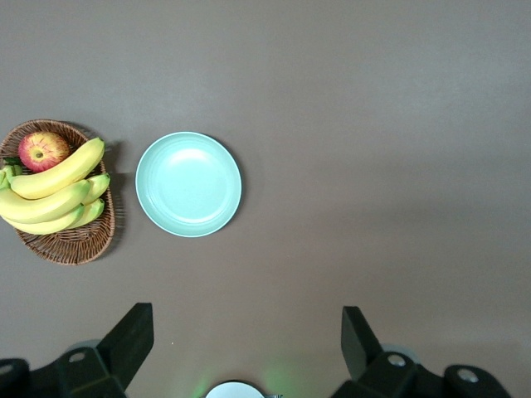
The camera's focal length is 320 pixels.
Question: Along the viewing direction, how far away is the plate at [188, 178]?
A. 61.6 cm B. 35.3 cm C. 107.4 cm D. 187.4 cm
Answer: A

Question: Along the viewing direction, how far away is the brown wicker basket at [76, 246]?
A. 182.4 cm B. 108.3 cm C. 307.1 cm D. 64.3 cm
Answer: D

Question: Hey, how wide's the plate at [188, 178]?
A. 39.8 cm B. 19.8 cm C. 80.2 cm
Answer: B

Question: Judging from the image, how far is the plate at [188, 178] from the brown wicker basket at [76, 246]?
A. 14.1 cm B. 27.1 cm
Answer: B

